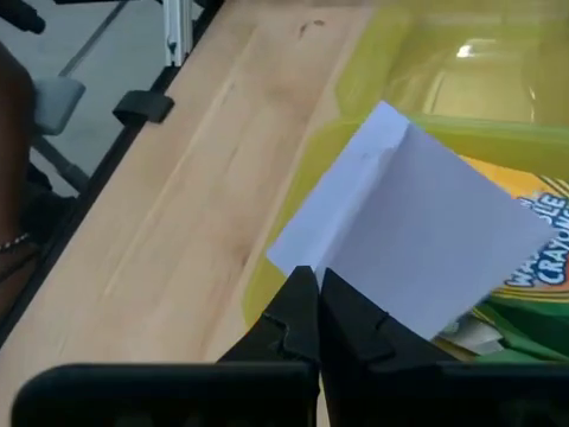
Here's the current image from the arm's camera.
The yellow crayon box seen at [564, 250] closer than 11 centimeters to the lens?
No.
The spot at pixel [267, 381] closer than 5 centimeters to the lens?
Yes.
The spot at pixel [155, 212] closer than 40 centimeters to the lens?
Yes.
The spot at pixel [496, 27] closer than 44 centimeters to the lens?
Yes.
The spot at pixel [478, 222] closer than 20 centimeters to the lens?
Yes.
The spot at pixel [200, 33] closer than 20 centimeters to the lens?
No.
